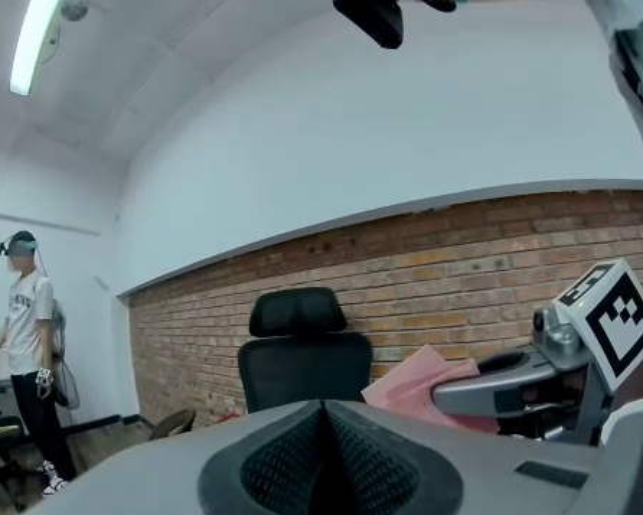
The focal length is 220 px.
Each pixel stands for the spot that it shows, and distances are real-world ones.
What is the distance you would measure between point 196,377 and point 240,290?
756 millimetres

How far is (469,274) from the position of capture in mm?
746

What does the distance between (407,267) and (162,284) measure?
1913 millimetres

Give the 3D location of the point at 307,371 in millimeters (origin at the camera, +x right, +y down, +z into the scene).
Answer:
(-56, 450, 788)

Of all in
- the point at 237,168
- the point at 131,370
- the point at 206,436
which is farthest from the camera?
the point at 131,370

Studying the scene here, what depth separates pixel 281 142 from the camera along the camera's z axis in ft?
3.601

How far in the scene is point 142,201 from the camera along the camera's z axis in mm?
1861

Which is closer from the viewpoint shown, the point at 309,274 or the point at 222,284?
the point at 309,274

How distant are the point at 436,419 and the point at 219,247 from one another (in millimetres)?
1213

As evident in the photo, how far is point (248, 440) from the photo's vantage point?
59 mm

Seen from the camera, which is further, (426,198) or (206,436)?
(426,198)

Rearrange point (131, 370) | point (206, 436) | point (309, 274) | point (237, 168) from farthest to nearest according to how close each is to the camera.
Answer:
point (131, 370)
point (237, 168)
point (309, 274)
point (206, 436)

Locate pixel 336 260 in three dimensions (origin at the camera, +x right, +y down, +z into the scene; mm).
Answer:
(69, 12, 992)

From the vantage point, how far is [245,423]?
73 millimetres

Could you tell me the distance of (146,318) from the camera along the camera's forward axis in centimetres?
173.0

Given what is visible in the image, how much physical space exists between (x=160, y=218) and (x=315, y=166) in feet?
4.618

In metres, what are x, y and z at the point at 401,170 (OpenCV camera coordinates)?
(0.298, -0.333, 0.790)

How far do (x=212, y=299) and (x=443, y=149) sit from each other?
1454 mm

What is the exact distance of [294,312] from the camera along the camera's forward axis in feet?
2.721

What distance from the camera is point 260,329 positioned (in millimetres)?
797

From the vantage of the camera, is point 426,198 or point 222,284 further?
point 222,284

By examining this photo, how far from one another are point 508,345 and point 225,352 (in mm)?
1428

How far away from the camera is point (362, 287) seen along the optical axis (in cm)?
91.4
